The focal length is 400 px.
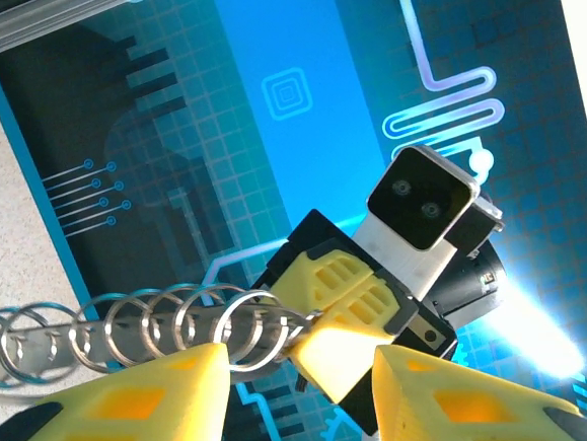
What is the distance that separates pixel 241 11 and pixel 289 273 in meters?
0.621

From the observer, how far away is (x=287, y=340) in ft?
0.438

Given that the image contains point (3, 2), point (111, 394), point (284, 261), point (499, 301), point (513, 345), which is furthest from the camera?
point (513, 345)

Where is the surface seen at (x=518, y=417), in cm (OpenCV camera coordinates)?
(3.5, 3.0, 6.0)

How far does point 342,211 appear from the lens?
701 mm

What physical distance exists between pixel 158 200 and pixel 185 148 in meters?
0.107

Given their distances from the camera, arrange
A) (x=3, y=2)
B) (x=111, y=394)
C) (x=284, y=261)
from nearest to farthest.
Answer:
1. (x=111, y=394)
2. (x=284, y=261)
3. (x=3, y=2)

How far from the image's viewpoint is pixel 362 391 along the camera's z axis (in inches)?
7.79

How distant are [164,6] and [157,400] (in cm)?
73.6

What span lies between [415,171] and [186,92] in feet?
1.917

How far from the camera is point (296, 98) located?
672 mm

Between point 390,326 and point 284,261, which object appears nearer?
point 390,326

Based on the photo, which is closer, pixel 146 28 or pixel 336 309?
pixel 336 309

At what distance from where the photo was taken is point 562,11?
617 mm

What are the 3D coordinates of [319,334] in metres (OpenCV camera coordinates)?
(0.009, 0.039, 0.135)

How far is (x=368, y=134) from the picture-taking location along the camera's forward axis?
674 millimetres

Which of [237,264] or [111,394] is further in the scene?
[237,264]

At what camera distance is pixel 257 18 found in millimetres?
654

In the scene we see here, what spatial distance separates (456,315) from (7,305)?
60.1 centimetres

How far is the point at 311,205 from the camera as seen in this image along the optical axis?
703 mm

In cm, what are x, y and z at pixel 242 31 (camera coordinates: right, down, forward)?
(-8.5, -31.7, 65.9)

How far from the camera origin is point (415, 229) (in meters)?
0.199

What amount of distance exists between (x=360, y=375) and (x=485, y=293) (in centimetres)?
16.6
